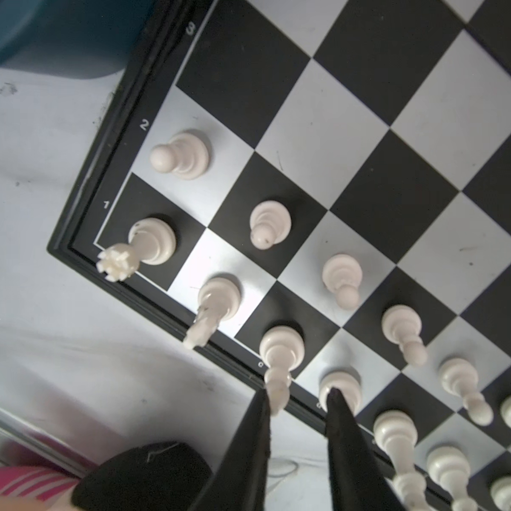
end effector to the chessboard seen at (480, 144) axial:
5 cm.
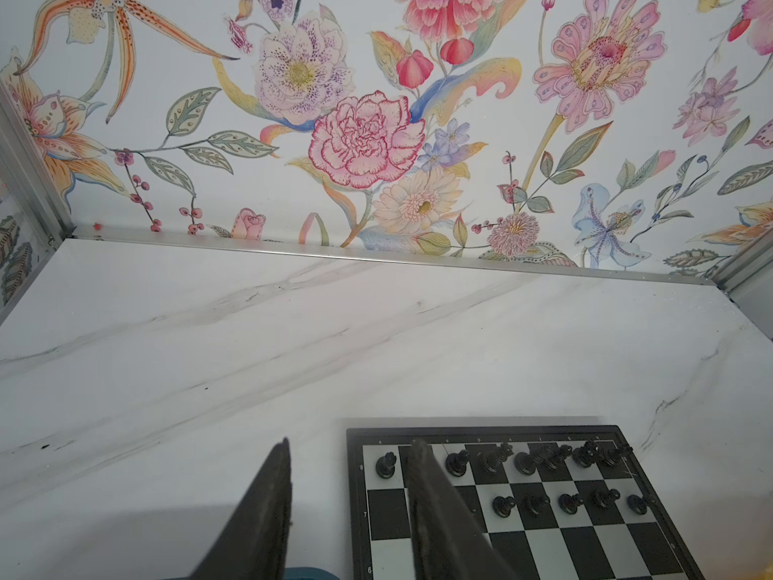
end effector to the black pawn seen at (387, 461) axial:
15 cm.
